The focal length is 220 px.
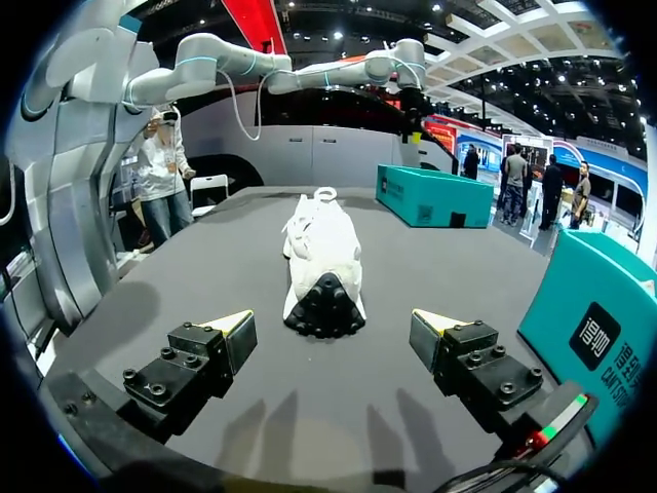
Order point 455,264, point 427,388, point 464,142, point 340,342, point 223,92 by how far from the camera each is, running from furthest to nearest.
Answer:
1. point 464,142
2. point 223,92
3. point 455,264
4. point 340,342
5. point 427,388

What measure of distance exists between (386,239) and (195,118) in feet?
10.177

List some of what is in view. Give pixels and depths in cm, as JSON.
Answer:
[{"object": "shoe", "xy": [322, 257], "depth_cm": 20.2}]

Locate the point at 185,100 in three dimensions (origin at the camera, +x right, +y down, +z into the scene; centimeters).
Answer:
(-211.6, -194.7, 211.9)

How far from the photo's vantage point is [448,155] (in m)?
2.741

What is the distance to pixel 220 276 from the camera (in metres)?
0.304

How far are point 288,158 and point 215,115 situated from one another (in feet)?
4.024

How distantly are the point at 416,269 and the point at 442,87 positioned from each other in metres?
7.075

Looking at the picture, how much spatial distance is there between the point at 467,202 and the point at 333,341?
555 millimetres

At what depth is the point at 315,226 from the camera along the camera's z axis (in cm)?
21.4

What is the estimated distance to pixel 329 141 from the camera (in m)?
2.554

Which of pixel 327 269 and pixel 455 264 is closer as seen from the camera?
pixel 327 269

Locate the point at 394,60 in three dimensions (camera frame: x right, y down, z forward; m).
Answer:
(0.200, -0.573, 0.516)

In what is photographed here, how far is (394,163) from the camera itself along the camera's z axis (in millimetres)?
2719

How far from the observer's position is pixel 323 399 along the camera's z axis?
143 millimetres

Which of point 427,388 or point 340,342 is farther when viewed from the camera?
point 340,342

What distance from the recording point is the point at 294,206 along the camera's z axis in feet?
2.333

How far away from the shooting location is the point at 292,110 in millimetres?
2398
